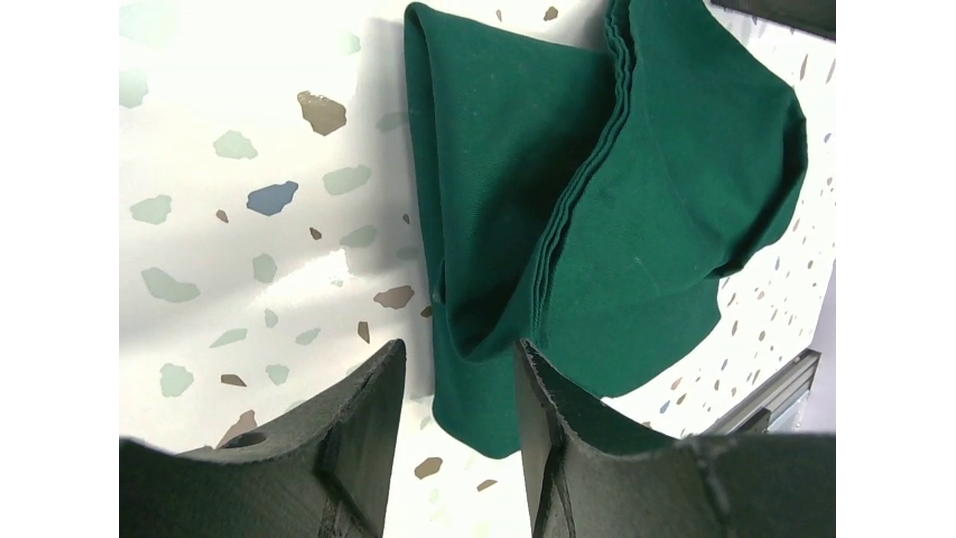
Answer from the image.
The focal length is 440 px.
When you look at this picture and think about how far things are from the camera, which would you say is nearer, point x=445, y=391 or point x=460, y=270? Going with point x=460, y=270.
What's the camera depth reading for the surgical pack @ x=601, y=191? Around 17.9cm.
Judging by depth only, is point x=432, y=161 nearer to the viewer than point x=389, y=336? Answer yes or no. Yes.
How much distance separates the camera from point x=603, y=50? Somewhere near 24.8cm.
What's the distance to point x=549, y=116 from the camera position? The depth is 19.2cm.
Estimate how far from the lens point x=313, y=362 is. The depth is 19.6cm.
